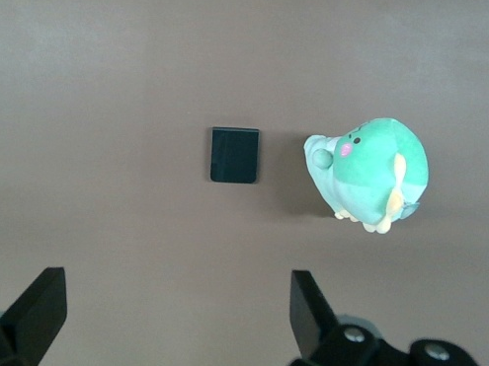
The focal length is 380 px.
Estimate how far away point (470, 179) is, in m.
0.591
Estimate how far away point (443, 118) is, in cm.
58.3
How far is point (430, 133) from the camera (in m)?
0.586
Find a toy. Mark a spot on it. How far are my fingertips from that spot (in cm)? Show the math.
Where the fingertips would meet: pixel (181, 279), depth ≈ 16.4 cm
Toy: pixel (369, 171), depth ≈ 41.9 cm
Forward = object depth − fingertip depth = 41.9 − 16.4 = 25.5 cm
Right of the fingertips ≈ 19.0 cm
Down from the fingertips ≈ -2.6 cm
Straight-line distance = √(forward² + right² + down²) = √(25.5² + 19.0² + (-2.6)²) = 31.9 cm
